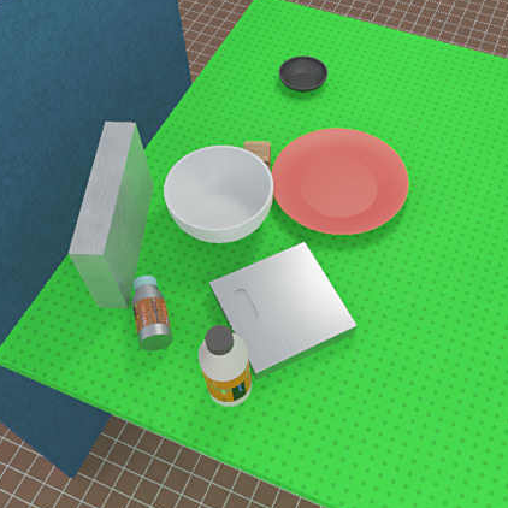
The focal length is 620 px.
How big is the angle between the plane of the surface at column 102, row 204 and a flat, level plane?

0°.

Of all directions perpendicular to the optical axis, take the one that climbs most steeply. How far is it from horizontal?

34°.

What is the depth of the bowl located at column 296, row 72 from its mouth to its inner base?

2 centimetres.

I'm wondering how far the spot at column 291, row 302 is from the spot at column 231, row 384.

15 centimetres.

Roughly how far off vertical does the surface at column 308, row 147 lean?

64°.

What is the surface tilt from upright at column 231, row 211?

90°.

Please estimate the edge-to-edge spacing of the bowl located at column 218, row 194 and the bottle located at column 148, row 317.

8 centimetres.

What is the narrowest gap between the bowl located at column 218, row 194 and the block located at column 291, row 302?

4 centimetres.

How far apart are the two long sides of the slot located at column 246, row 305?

2 centimetres.

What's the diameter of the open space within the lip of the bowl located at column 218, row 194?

14 centimetres.

